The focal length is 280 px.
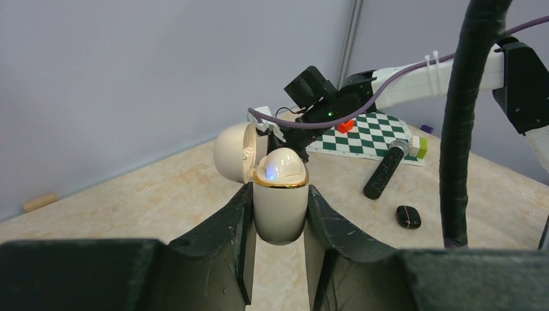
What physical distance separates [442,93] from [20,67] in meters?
0.682

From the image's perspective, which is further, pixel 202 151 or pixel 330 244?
pixel 202 151

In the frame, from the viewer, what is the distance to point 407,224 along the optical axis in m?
0.555

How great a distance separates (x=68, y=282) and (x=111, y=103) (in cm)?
64.4

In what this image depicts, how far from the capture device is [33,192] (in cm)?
54.8

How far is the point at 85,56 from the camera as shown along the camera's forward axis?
50.6 centimetres

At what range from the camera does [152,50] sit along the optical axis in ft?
1.913

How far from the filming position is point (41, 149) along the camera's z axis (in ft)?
1.717

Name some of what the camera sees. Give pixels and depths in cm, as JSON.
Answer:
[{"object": "cream charging case", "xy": [280, 214], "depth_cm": 10.7}, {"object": "white bud", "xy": [280, 165], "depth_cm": 11.1}]

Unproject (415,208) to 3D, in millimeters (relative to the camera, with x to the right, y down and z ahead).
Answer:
(301, 116, 615)

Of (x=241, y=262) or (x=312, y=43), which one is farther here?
(x=312, y=43)

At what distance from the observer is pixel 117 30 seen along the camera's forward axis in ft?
1.712

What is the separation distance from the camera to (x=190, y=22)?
2.002ft

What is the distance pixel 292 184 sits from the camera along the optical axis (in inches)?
4.18

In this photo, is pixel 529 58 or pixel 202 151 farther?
pixel 202 151

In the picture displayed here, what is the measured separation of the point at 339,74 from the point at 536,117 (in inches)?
30.54

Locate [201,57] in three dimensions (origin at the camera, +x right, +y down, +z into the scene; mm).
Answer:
(-186, -233, 667)
